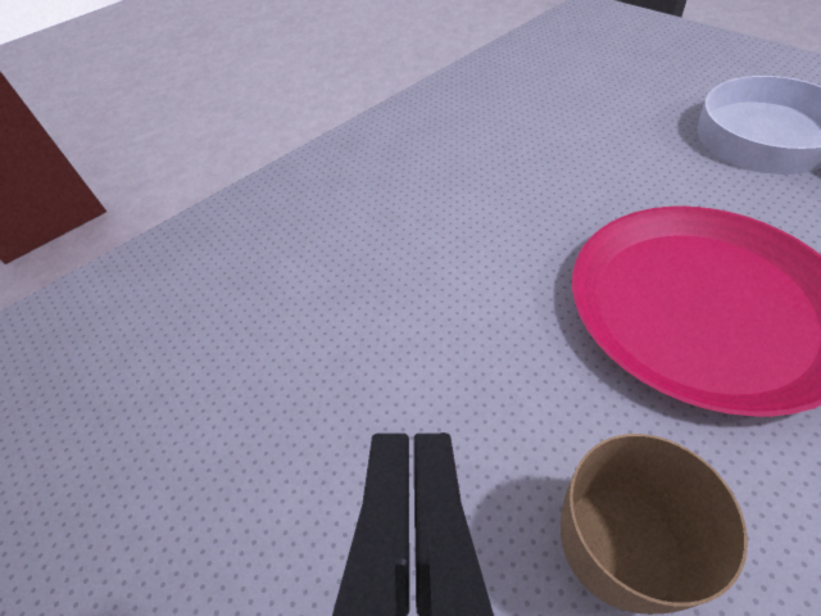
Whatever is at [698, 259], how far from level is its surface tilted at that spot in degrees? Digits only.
0

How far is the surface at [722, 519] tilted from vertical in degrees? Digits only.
1

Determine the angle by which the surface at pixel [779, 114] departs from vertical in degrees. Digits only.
90

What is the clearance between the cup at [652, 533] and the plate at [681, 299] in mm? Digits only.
66

